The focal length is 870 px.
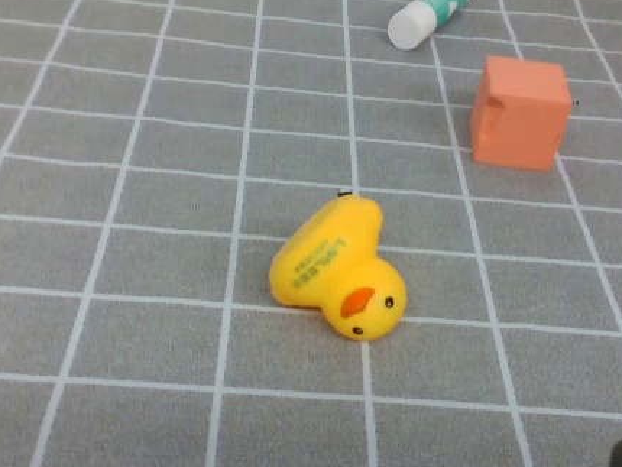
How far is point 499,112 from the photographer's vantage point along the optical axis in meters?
0.411

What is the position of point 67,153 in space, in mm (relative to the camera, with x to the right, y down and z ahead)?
(-109, -35, 399)

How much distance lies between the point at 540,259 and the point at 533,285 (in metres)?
0.019

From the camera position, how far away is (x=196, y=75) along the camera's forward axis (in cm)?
46.5

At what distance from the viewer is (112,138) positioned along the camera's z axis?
1.350 feet

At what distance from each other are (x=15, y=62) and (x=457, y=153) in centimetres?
22.8

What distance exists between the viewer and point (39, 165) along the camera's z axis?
0.390 metres

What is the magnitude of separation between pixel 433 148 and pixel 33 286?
20.4cm

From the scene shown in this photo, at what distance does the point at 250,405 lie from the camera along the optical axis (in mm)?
295

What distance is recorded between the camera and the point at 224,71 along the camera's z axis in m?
0.472

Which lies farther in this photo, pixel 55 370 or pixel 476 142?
pixel 476 142

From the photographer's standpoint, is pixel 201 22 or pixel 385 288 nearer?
pixel 385 288

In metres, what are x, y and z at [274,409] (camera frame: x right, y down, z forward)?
(-0.013, 0.060, 0.294)

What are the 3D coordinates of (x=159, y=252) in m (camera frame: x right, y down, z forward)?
(-0.061, 0.008, 0.352)

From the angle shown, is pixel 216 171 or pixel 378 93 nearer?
pixel 216 171

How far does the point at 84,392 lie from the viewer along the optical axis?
0.960 feet

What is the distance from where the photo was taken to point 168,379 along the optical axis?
0.986 feet

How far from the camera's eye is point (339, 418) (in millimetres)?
294

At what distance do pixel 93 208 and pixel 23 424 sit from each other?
0.114 metres

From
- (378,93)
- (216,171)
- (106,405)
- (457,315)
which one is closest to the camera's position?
(106,405)

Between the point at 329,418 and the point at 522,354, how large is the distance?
0.083 meters

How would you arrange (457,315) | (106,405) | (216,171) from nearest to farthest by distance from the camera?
(106,405), (457,315), (216,171)

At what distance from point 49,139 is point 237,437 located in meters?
0.189
